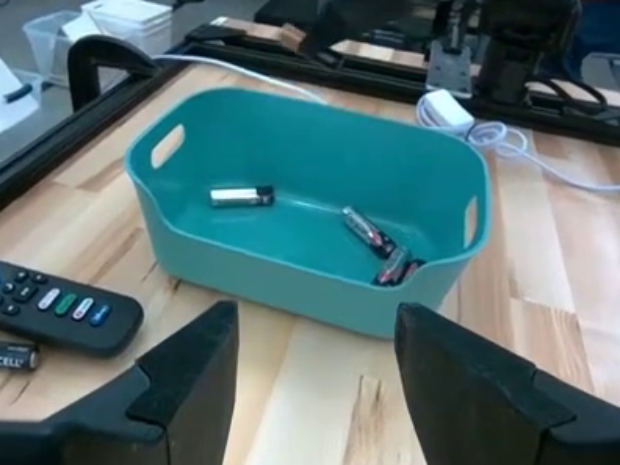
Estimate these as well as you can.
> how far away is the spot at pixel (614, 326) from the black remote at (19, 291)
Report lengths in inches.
The distance of the black remote at (19, 291) from the spot at pixel (614, 326) is about 14.3 in.
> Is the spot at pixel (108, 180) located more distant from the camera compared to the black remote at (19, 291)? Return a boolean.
True
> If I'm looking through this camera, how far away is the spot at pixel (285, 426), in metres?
In camera coordinates, the spot at pixel (285, 426) has a depth of 0.249 m.
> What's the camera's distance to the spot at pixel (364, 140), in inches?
From the viewpoint of this photo, the spot at pixel (364, 140) is 14.2 in away.
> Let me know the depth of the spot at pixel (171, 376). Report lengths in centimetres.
The spot at pixel (171, 376) is at a depth of 7.0 cm.
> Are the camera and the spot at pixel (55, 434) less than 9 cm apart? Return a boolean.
True
